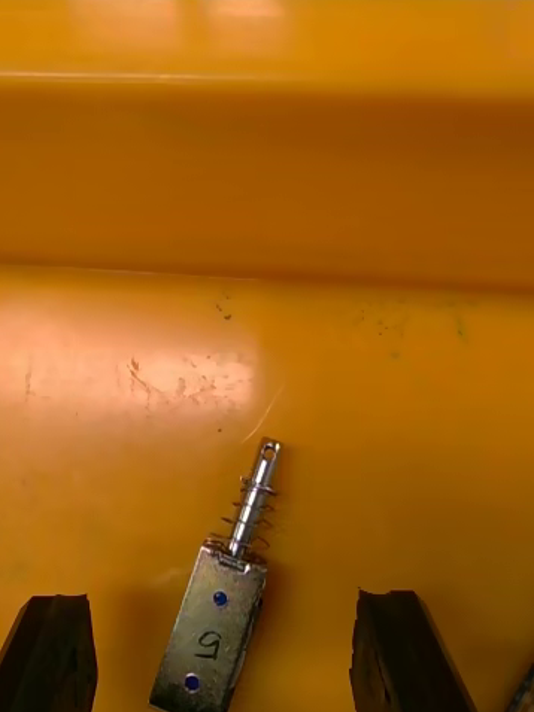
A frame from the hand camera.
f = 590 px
The surface at (276, 283) and the surface at (446, 84) differ in depth, and the closer of them is the surface at (446, 84).
Seen from the camera, the surface at (142, 186) lies at a depth of 3.8 inches.
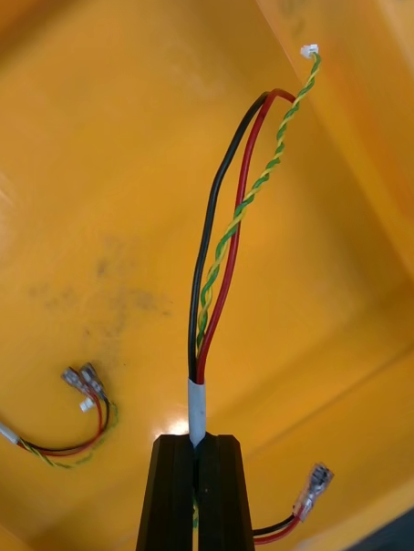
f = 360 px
The surface at (284, 93) and the surface at (332, 249) differ in depth, and the closer of them is the surface at (284, 93).
Seen from the camera, the surface at (82, 334) lies at a depth of 7.8 inches.
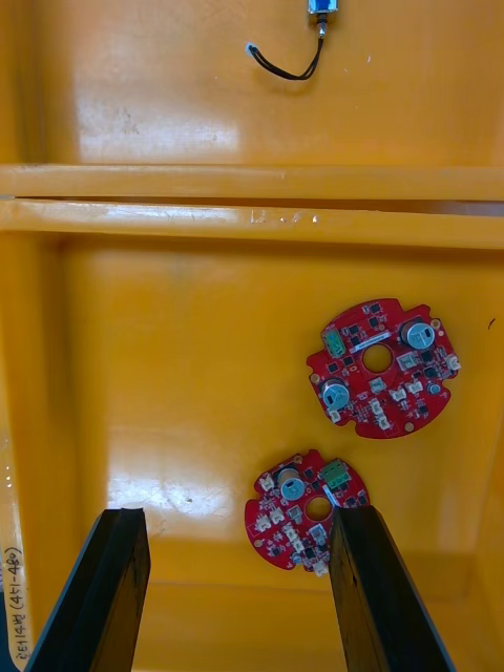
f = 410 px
The surface at (182, 491) and the surface at (239, 99) differ in depth, and the closer of them is the surface at (239, 99).
Seen from the camera, the surface at (480, 37) lies at a depth of 9.1 inches.
